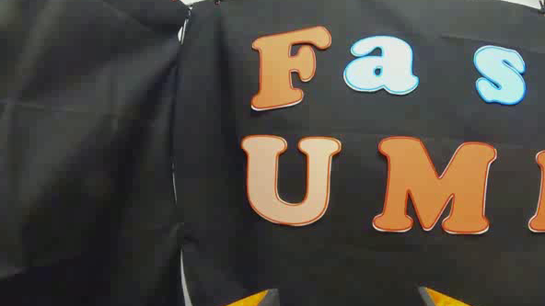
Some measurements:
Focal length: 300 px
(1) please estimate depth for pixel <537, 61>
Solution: Its depth is about 55.5 centimetres.
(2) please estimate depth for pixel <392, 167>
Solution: Its depth is about 75.1 centimetres.
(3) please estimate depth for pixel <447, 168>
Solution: Its depth is about 67.9 centimetres.
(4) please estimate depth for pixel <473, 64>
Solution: Its depth is about 65.8 centimetres.
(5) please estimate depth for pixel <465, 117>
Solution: Its depth is about 66.6 centimetres.
